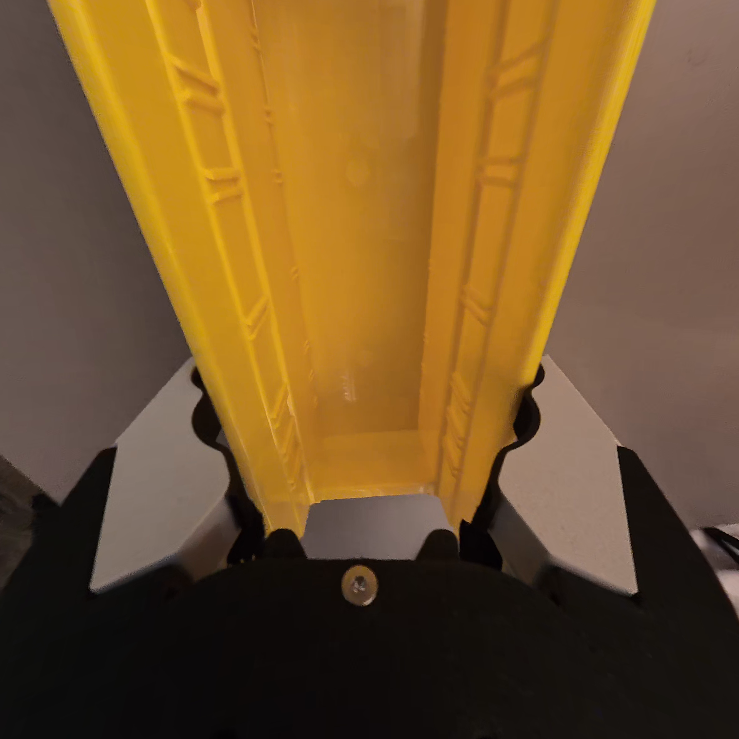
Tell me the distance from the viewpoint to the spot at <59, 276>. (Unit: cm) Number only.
17.3
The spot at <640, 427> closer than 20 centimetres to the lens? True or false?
False.
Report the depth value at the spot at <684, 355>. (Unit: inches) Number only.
8.9
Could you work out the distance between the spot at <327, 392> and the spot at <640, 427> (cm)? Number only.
26.7
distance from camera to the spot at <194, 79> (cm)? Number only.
8.5
